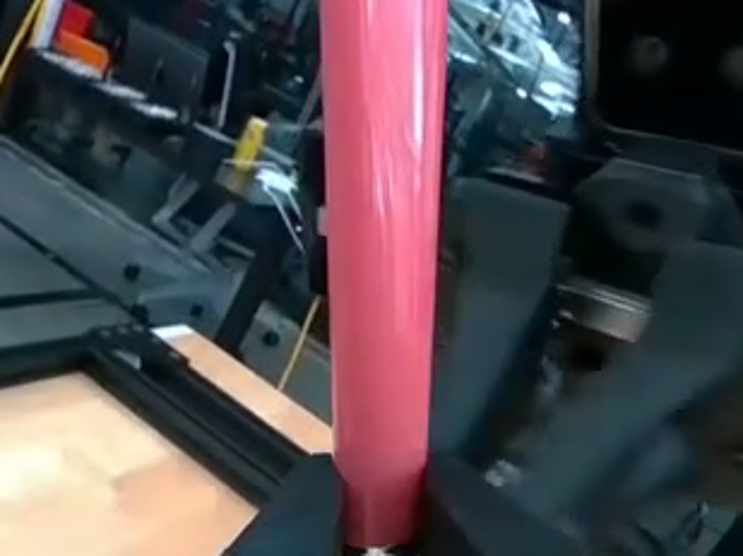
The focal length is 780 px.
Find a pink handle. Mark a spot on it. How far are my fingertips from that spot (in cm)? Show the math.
Where the fingertips would meet: pixel (373, 486), depth ≈ 11.0 cm
Pink handle: pixel (407, 13), depth ≈ 7.7 cm
Ahead = object depth - fingertip depth = 7.7 - 11.0 = -3.3 cm
Right of the fingertips ≈ 0.0 cm
Down from the fingertips ≈ -5.2 cm
Total distance = √(ahead² + right² + down²) = √((-3.3)² + 0.0² + (-5.2)²) = 6.2 cm
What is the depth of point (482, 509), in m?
0.09
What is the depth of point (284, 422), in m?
0.65
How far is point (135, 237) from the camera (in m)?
3.63
